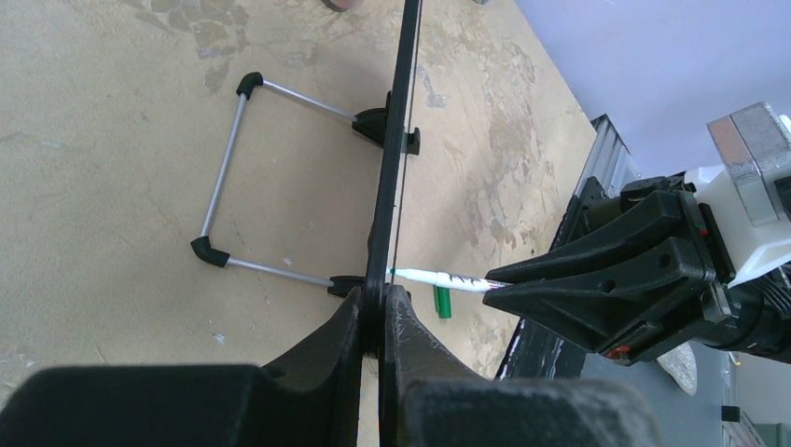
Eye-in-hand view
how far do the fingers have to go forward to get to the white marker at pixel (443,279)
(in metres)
Measured along the approach axis, the fingertips are short of the white marker at pixel (443,279) by 0.079 m.
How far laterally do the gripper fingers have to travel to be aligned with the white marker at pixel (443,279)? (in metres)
Measured left/right from the fingertips, the white marker at pixel (443,279) sits 0.037 m to the right.
